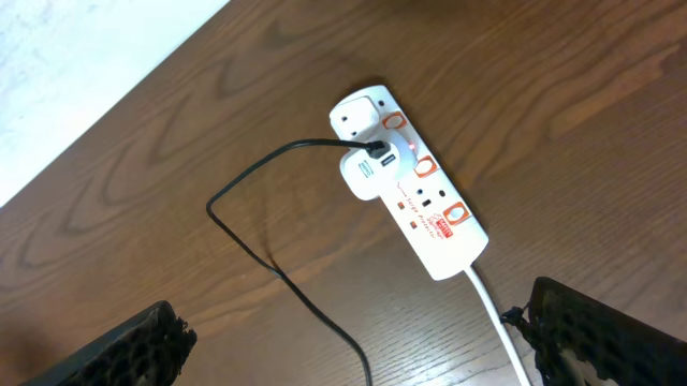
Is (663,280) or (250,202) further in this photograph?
(250,202)

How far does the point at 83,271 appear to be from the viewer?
0.512 m

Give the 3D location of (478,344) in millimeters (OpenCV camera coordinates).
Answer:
(138, 153, 346)

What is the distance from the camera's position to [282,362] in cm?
41.1

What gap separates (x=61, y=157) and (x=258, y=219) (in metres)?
0.354

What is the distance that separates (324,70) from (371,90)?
7.3 centimetres

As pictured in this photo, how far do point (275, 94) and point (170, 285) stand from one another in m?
0.288

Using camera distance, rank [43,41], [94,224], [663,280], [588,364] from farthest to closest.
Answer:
[94,224]
[43,41]
[663,280]
[588,364]

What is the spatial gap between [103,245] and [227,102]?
0.282 metres

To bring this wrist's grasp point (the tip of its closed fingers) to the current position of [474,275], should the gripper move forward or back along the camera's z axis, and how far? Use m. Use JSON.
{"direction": "forward", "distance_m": 0.247}

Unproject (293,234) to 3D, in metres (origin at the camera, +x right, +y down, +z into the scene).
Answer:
(-0.055, 0.050, 0.409)

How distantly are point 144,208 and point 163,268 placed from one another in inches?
3.44

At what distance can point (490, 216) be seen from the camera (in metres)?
0.344

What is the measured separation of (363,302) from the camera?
0.382 metres

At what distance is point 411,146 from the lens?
346 millimetres

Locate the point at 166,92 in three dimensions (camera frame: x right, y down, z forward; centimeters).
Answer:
(-23.4, -13.3, 46.7)

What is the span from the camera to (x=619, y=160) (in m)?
0.312

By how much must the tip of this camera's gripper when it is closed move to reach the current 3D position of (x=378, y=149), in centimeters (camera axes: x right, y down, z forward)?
(3.5, -7.3, 22.4)

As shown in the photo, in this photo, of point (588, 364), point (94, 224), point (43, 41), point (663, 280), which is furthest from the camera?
point (94, 224)

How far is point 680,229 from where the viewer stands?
298 millimetres

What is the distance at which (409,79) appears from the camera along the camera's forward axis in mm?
370

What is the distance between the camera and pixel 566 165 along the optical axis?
32.5 centimetres

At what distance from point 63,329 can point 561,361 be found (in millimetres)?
669

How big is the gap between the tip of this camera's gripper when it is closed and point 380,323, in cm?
30.4

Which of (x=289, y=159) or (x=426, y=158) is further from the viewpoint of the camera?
(x=289, y=159)

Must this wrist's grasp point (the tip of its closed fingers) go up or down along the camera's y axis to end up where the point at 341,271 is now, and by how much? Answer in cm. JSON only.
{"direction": "down", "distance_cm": 5.5}

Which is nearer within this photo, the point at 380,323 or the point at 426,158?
the point at 426,158
